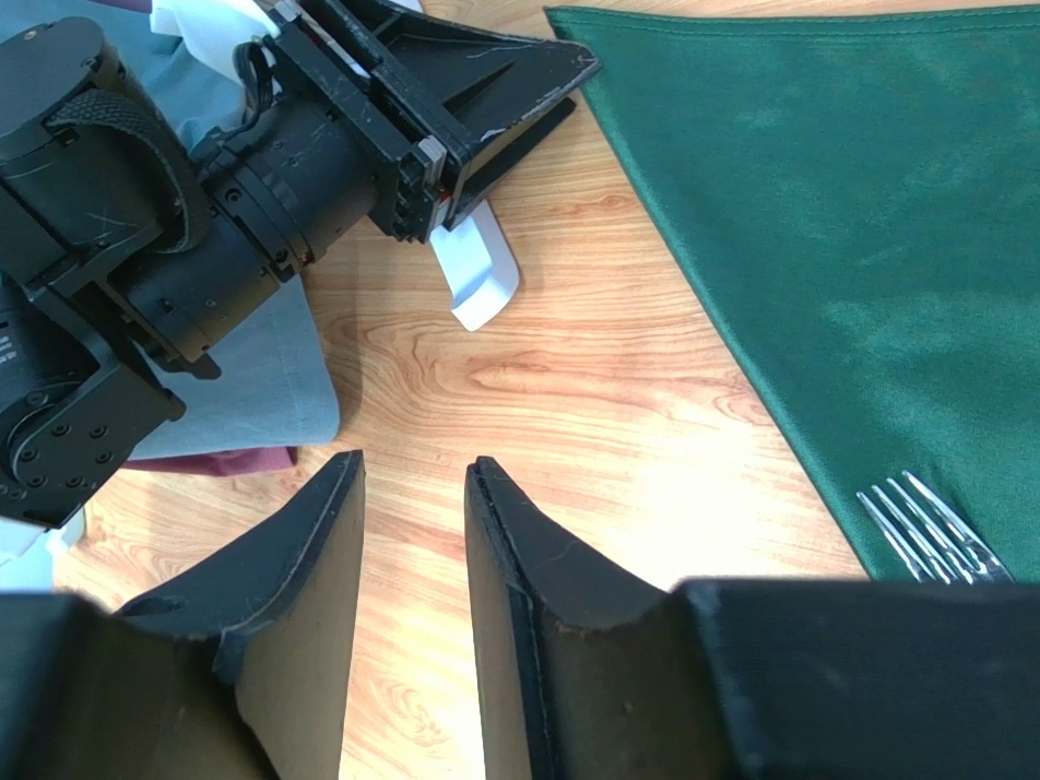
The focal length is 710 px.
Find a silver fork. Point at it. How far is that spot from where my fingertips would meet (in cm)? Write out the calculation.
Where the fingertips would meet: at (412, 465), depth ≈ 14.9 cm
Silver fork: at (932, 527), depth ≈ 23.3 cm
Ahead = object depth - fingertip depth = 23.3 - 14.9 = 8.4 cm
Right of the fingertips ≈ 17.4 cm
Down from the fingertips ≈ 3.1 cm
Distance = sqrt(ahead^2 + right^2 + down^2) = sqrt(8.4^2 + 17.4^2 + 3.1^2) = 19.6 cm
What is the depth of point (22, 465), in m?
0.240
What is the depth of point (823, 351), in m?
0.254
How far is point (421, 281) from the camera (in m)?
0.392
